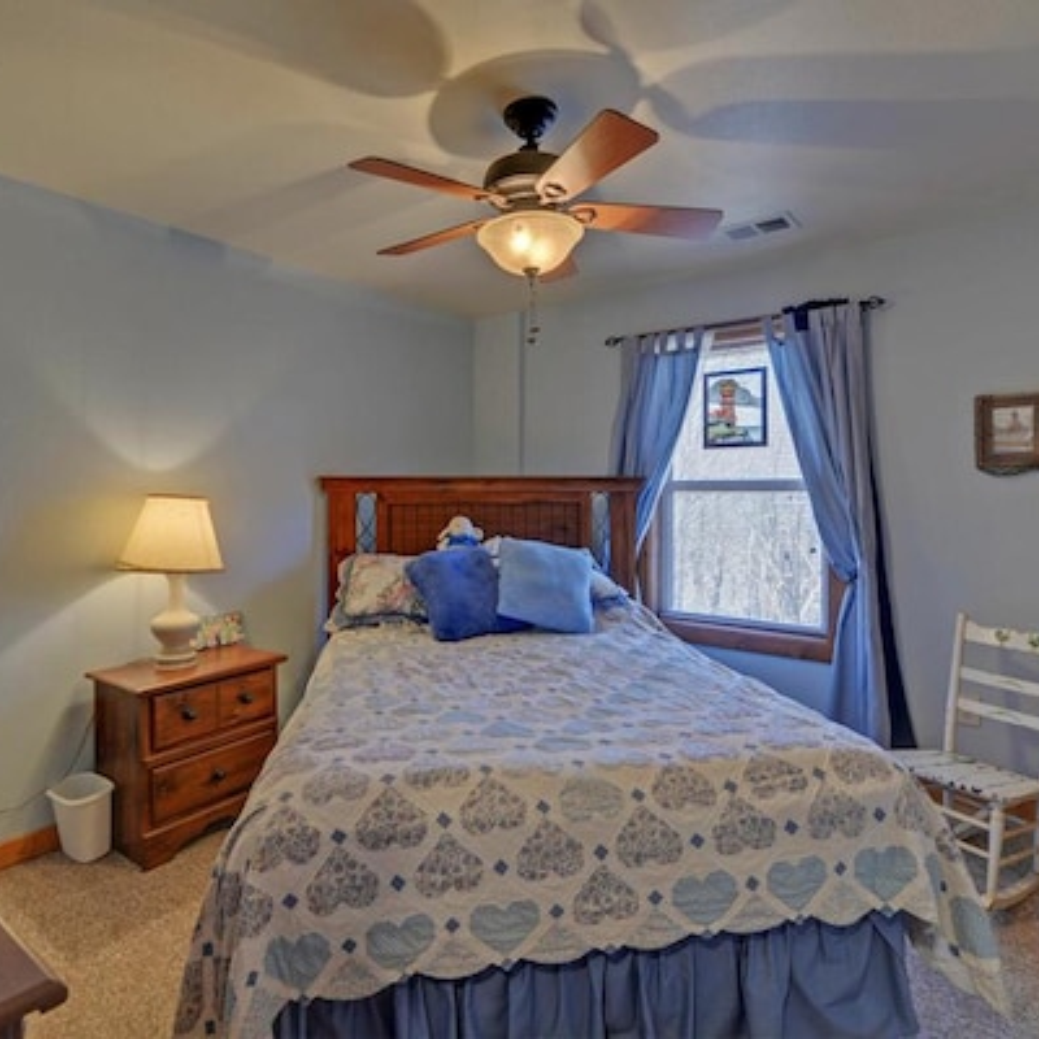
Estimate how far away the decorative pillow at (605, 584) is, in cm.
341.2
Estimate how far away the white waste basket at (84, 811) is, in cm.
265.6
